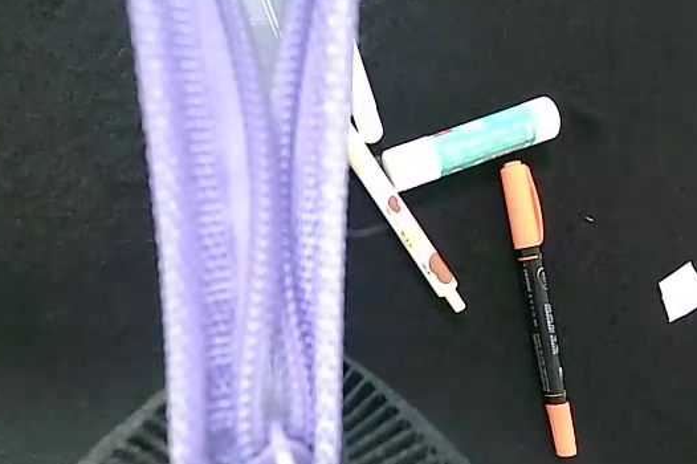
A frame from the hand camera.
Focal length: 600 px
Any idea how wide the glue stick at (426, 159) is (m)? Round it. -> Around 0.02 m
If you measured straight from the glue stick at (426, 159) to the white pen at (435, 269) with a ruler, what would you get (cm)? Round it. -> Around 5 cm
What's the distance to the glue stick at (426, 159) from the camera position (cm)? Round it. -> Around 27 cm
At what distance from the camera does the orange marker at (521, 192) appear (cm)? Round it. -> Around 27 cm
